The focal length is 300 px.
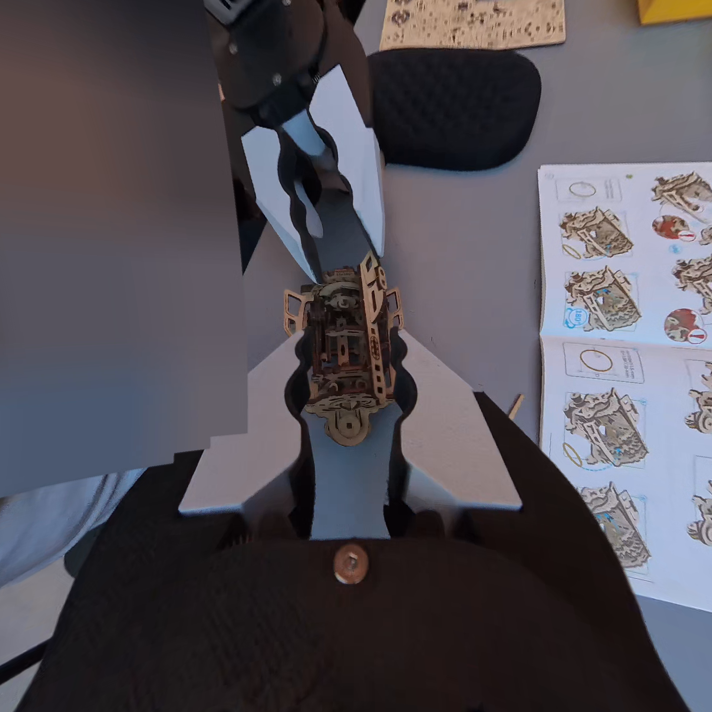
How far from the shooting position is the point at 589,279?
0.213 metres

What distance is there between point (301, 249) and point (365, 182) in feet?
0.162

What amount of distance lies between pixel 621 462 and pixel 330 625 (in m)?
0.222

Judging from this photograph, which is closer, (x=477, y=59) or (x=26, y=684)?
(x=477, y=59)

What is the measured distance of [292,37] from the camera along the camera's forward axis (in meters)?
0.166

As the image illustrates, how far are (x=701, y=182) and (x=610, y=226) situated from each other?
0.076 metres

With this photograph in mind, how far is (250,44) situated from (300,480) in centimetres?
24.1

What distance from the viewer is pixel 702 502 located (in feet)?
0.572

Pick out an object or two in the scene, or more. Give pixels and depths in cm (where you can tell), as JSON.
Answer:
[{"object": "model", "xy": [346, 346], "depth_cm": 17.4}, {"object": "thin stick", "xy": [515, 410]}, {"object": "wooden parts sheet", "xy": [470, 23], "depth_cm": 31.1}]

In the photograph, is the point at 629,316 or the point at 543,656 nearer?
the point at 543,656

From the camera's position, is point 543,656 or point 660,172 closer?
point 543,656

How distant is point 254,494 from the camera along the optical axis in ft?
0.212

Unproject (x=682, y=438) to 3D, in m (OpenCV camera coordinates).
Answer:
(0.199, 0.050, 0.182)

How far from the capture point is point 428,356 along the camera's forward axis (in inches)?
4.33

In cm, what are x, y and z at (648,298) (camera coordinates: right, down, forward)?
(19.9, -3.9, 20.3)

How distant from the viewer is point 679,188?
0.226 meters

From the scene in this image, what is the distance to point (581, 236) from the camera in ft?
0.740

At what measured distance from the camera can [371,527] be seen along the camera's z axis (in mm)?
204
